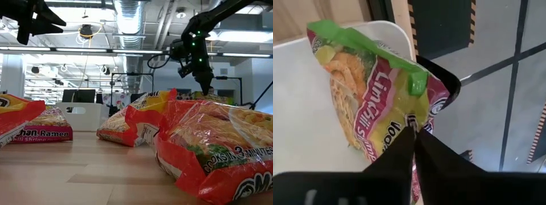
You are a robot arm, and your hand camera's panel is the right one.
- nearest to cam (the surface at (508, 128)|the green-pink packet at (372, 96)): the green-pink packet at (372, 96)
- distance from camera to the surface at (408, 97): 0.099m
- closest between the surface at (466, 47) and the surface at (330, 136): the surface at (330, 136)
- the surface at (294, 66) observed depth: 0.176m
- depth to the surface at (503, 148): 2.296m
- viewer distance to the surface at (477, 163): 2.202m
